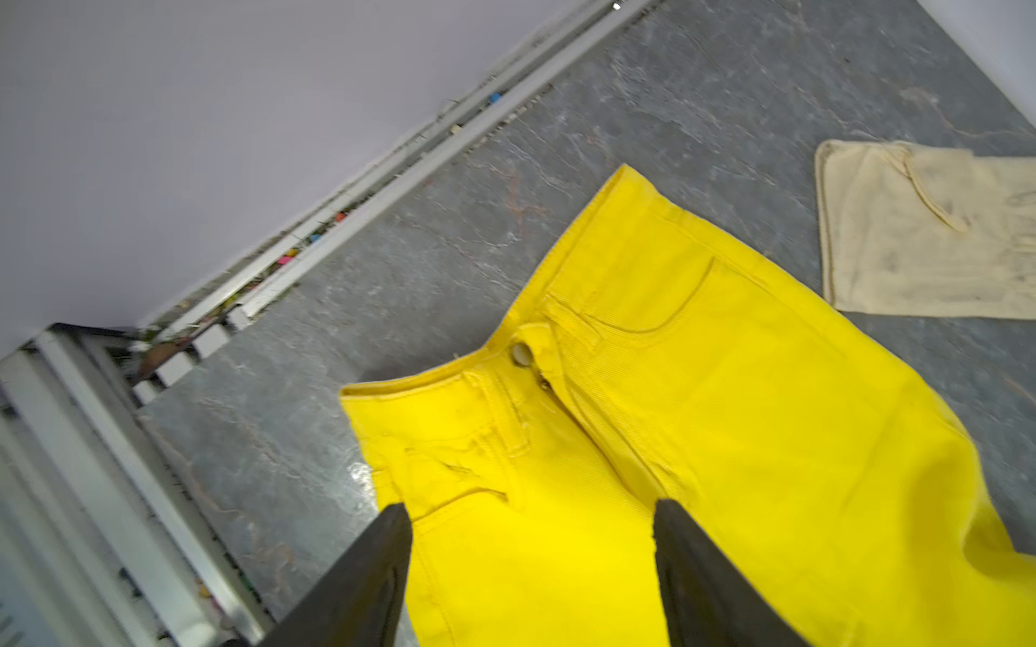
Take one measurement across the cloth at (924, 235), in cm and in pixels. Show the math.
Actual size ≈ 13.3 cm
Endpoints: (923, 315), (927, 147)
Size in the image = √((927 - 923)² + (315 - 147)²) = 168 px
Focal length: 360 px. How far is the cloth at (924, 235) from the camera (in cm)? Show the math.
Depth = focal length × actual size / size in the image = 360 × 13.3 / 168 = 28.5 cm
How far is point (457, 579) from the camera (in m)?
0.237
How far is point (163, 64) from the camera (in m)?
0.180
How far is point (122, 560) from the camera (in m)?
0.230
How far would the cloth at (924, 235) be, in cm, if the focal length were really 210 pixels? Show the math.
Depth = focal length × actual size / size in the image = 210 × 13.3 / 168 = 16.6 cm
